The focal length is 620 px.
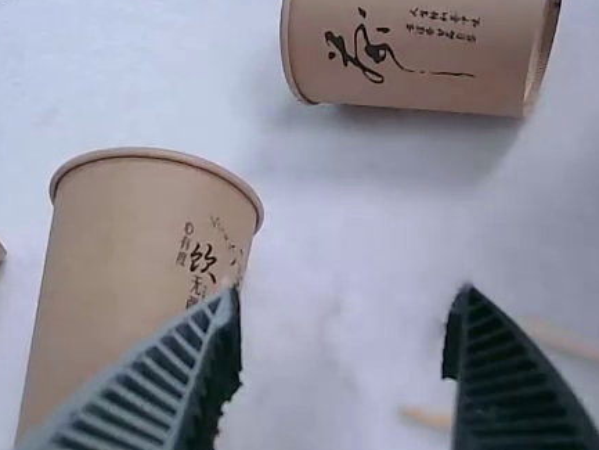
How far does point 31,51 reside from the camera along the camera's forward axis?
43.5 centimetres

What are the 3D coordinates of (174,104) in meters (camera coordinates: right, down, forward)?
(-0.068, -0.065, 0.333)

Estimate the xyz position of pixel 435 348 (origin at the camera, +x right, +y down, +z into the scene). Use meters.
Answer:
(0.042, 0.038, 0.199)

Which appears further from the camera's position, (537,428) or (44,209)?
(44,209)

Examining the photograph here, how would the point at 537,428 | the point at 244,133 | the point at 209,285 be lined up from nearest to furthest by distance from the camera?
the point at 537,428
the point at 209,285
the point at 244,133

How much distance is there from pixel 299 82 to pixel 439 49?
0.185 feet

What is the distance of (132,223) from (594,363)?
133 millimetres

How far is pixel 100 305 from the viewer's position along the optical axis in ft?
0.549

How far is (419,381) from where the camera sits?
0.194 metres

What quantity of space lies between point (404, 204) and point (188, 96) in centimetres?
15.3

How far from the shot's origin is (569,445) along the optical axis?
0.091 meters

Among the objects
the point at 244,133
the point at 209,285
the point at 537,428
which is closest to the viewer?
the point at 537,428

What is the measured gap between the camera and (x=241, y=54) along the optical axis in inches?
13.35

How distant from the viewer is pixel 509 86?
218 mm

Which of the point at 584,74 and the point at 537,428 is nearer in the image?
the point at 537,428

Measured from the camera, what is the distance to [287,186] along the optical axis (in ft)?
0.853

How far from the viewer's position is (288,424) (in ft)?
0.657

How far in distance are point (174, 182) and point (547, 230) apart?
0.393ft

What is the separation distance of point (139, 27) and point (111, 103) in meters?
0.074

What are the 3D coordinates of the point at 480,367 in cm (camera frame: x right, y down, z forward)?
(3.1, 2.4, 11.0)

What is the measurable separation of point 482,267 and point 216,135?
0.149 m

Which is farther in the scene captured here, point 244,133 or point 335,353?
point 244,133

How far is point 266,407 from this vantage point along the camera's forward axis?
20.6 cm
